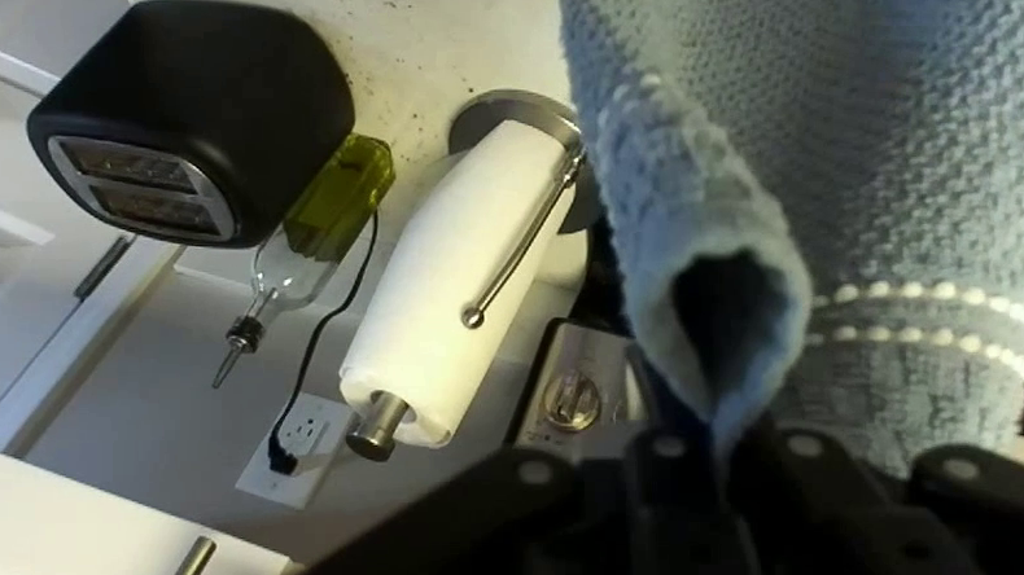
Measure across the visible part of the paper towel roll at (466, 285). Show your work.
Physical size ≈ 11.5 cm
Opposite edges: (395, 249), (516, 310)
Size in pixels = √((516 - 395)² + (310 - 249)²) = 136 px
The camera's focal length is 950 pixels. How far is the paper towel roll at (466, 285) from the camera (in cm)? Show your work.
Depth = focal length × physical size / size in pixels = 950 × 11.5 / 136 = 80.3 cm
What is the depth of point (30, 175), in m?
1.19
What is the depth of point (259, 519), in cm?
91.5
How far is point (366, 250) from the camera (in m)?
0.99
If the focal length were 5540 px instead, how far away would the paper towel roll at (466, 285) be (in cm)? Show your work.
Depth = focal length × physical size / size in pixels = 5540 × 11.5 / 136 = 468.5 cm
